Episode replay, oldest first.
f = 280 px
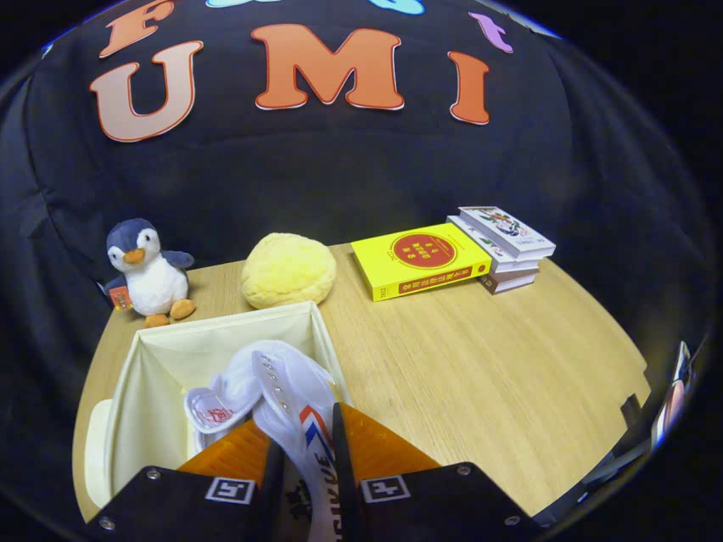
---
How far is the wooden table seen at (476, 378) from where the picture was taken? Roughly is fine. 37 cm
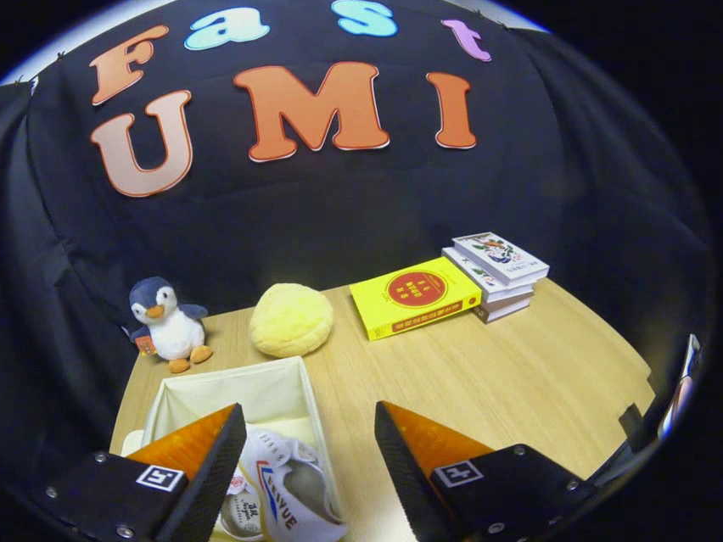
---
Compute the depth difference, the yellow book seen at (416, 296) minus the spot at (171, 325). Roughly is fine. 15 cm
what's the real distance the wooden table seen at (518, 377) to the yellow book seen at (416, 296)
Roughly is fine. 29 cm
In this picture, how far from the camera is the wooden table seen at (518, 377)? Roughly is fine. 42 cm
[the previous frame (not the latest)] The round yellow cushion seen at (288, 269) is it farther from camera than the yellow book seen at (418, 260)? no
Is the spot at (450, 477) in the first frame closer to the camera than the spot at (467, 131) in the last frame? yes
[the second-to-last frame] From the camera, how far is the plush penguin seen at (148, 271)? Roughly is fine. 37 cm
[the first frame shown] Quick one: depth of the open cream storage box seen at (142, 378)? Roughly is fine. 19 cm
